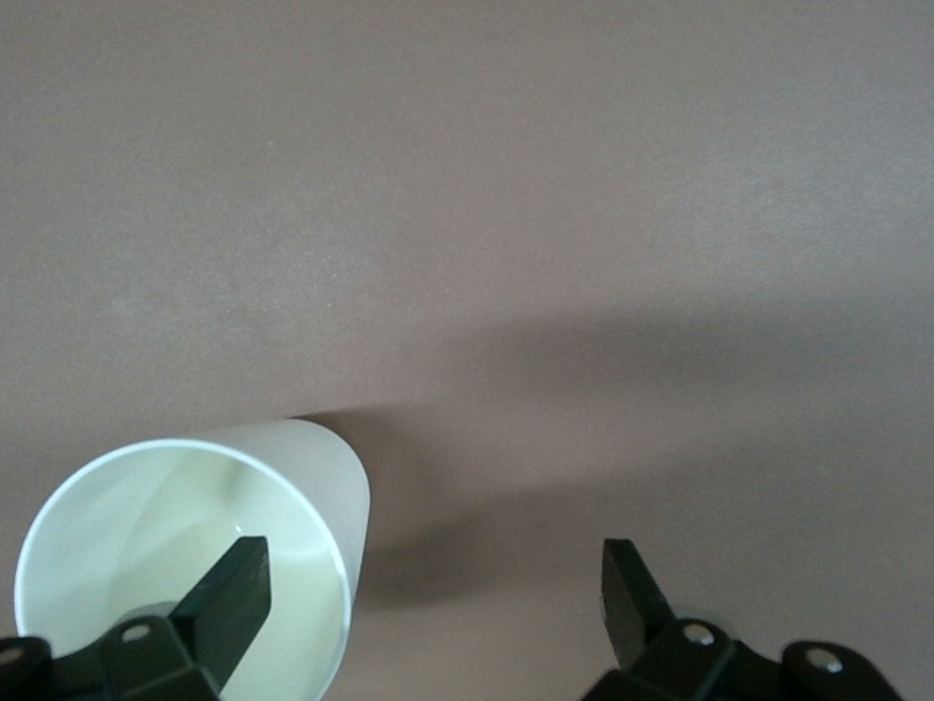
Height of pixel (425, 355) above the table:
0 mm.
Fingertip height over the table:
47 mm.
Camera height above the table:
207 mm.
